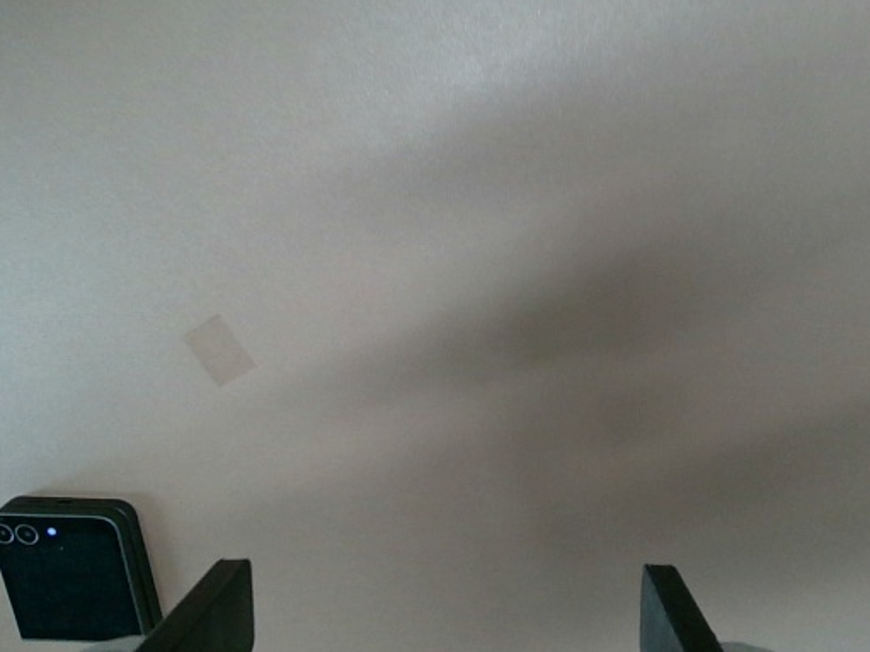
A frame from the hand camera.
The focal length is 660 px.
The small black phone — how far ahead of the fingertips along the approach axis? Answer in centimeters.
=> 16.8 cm.
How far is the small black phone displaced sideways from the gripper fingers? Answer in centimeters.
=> 20.7 cm left.
